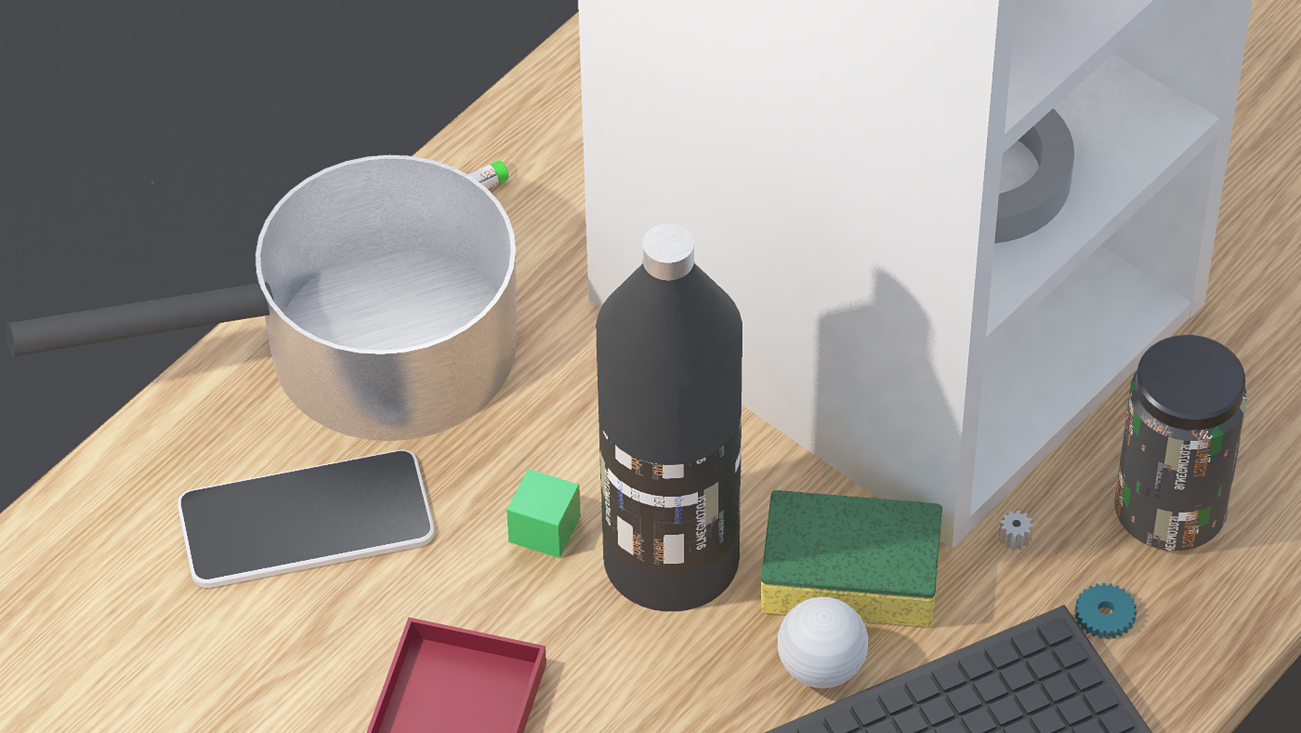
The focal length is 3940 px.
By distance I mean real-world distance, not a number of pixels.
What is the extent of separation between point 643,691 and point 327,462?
276 millimetres

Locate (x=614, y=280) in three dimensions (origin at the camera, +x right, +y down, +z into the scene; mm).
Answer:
(-24, -57, 2631)

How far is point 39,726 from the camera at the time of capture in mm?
2461

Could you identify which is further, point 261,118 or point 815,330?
point 261,118

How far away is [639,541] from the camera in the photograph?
2459mm

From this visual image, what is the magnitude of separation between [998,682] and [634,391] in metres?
0.312

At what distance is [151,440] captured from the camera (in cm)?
260.1

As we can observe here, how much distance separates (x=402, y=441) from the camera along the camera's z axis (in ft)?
8.525

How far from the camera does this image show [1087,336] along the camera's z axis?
262.7cm

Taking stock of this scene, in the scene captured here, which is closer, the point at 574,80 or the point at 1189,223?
the point at 1189,223

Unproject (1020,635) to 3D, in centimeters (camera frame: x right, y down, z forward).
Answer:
(23.3, 16.9, 247.6)

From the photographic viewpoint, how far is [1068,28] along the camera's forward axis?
2.298 meters

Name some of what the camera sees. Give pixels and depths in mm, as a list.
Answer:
- phone (305, 518): 2550 mm
- pot (358, 299): 2669 mm

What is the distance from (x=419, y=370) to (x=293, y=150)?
1.222 meters

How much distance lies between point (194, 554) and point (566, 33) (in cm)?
52.0

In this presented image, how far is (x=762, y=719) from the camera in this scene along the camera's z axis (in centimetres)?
245.9

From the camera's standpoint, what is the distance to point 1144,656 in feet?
8.157

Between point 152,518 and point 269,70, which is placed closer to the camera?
point 152,518
